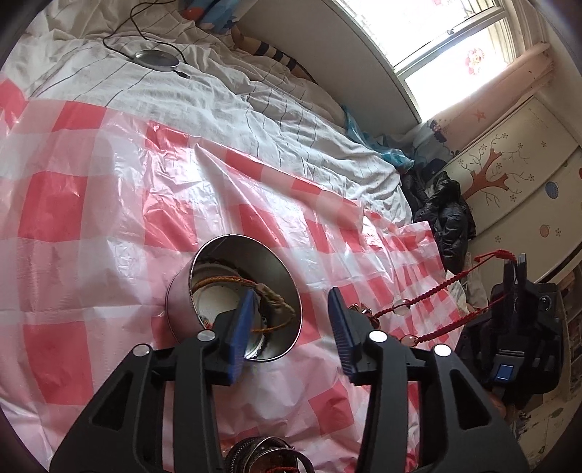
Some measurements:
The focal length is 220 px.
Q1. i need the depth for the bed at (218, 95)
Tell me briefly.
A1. 37.4 centimetres, roughly.

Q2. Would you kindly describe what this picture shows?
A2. A black gripper reaches towards a dark round container with a cord inside, which stands on a checked cloth in a room with a bright window.

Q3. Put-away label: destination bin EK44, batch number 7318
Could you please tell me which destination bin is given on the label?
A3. The destination bin is EK44.

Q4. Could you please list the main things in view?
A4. Container, cord, checked cloth, gripper fingers, white bedding, window, wall tree decoration

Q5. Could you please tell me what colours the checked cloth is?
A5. The checked cloth is pinkish red and white.

